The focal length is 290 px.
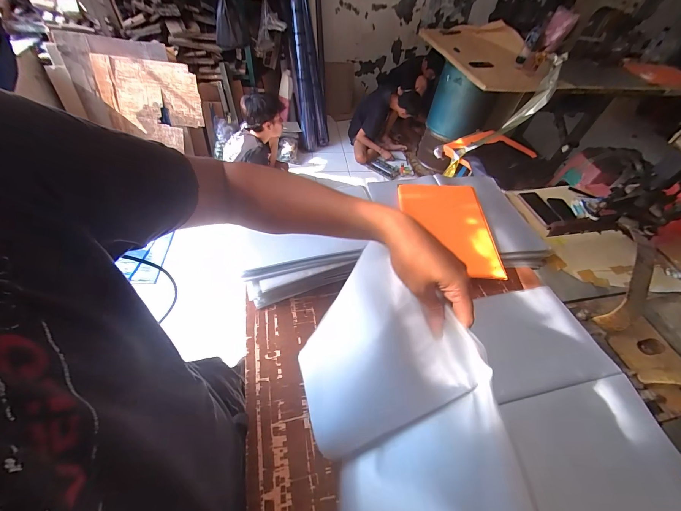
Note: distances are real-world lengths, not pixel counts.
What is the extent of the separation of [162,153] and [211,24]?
8.187 feet

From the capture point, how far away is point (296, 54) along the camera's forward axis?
239.1cm

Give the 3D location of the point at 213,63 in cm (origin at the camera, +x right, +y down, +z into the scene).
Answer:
(-99.6, -150.7, 225.4)

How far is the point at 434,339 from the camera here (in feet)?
1.141

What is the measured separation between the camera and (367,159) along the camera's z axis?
276.8cm

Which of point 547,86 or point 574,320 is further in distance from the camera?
point 547,86

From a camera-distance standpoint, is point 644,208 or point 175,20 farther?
point 175,20

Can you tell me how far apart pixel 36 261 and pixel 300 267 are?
45.5cm

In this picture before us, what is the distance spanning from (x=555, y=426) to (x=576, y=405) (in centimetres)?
7.5

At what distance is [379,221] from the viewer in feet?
1.050

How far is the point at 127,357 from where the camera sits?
0.791 feet

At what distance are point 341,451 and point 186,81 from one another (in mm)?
2429

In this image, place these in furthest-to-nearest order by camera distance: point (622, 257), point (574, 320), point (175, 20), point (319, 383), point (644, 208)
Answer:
point (175, 20) → point (622, 257) → point (644, 208) → point (574, 320) → point (319, 383)

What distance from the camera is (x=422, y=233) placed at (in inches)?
12.28

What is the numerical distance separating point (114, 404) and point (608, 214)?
3.922 ft

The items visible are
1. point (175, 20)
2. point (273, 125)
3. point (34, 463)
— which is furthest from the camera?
point (175, 20)

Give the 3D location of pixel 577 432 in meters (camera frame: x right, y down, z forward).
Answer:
(0.455, 0.339, 0.551)

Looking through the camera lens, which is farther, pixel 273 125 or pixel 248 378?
pixel 273 125

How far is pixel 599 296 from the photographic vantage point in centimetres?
79.9

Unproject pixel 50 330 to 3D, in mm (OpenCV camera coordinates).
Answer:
(-186, 48, 184)

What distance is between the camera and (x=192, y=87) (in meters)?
2.035

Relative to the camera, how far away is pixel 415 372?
36.5 centimetres

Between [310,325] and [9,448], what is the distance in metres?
0.536
